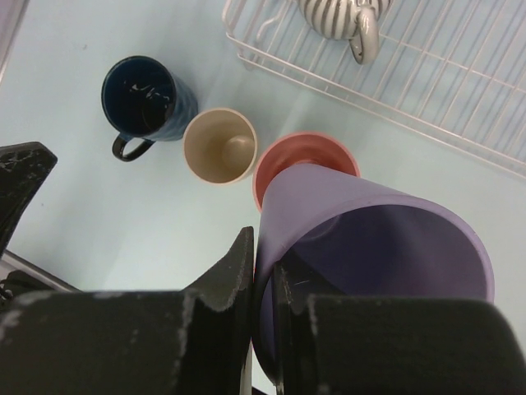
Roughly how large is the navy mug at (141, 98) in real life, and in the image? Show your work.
Actual size ≈ 9.4 cm
Opposite edges: (124, 59), (160, 140)
Apparent size = √((160 - 124)² + (140 - 59)²) = 89 px
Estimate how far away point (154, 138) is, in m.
0.374
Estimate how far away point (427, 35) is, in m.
0.382
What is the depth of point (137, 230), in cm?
45.3
